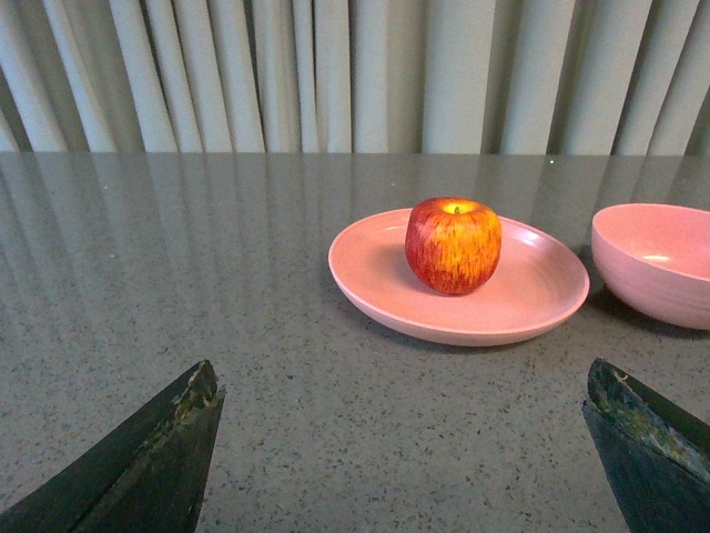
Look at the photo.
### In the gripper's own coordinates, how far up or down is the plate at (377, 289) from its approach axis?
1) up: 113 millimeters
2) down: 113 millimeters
2)

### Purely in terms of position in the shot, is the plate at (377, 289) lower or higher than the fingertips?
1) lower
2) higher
2)

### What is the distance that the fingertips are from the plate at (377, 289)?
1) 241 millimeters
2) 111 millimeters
1)

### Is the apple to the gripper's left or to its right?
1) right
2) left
1)

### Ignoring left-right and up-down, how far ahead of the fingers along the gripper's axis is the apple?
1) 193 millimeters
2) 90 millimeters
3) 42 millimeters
1)

